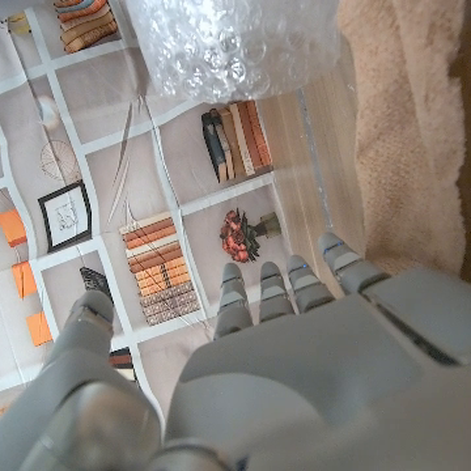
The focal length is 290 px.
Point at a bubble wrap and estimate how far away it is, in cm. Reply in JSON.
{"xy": [230, 50], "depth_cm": 13.0}
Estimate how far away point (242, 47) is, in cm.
12.8
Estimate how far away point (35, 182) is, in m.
0.58
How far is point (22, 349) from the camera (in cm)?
58.6
